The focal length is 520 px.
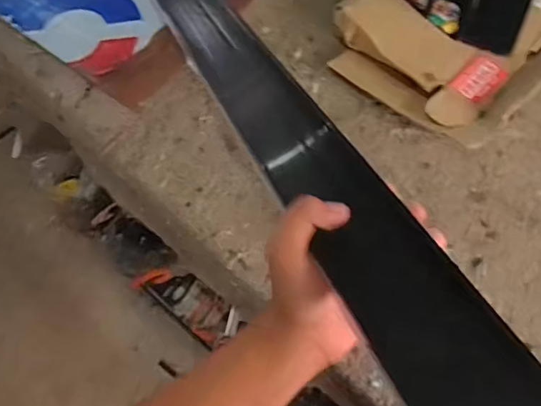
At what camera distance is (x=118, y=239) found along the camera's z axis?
4.414 feet

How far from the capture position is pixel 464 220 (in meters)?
0.648

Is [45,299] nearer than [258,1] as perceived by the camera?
No

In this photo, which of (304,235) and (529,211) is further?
(529,211)

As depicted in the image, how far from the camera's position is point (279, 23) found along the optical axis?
80.5cm

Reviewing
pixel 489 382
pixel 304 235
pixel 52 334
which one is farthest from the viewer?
pixel 52 334

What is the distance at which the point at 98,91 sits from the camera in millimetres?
772

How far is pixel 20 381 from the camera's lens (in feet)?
4.476

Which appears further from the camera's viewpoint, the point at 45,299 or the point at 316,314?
the point at 45,299

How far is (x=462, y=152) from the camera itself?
68.5 centimetres

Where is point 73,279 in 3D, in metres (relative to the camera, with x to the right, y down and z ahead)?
(-0.523, 0.202, 1.421)

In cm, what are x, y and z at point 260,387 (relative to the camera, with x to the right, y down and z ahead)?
(-0.6, 12.1, 34.4)

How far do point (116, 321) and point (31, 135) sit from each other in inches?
28.15

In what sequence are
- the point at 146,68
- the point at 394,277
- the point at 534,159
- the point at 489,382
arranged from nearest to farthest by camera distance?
the point at 489,382 < the point at 394,277 < the point at 534,159 < the point at 146,68

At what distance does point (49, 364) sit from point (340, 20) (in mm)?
1145

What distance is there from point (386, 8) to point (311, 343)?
558 mm

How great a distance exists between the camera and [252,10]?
2.692 feet

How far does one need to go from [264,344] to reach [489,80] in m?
0.552

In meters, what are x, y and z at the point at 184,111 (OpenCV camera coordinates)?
(-0.123, -0.132, 0.748)

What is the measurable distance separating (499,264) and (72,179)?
3.827 ft

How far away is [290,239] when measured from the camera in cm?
33.6

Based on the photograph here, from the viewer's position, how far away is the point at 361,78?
734 millimetres
